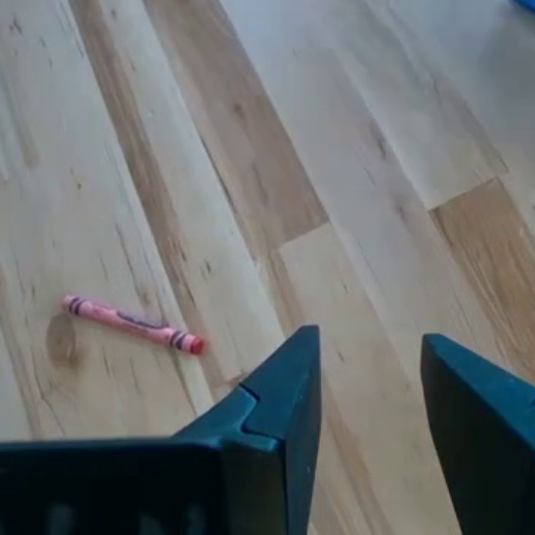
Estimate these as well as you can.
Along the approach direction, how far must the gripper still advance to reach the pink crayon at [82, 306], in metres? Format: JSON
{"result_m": 0.127}
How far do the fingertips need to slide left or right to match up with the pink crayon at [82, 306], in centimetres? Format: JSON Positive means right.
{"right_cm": -14.1}
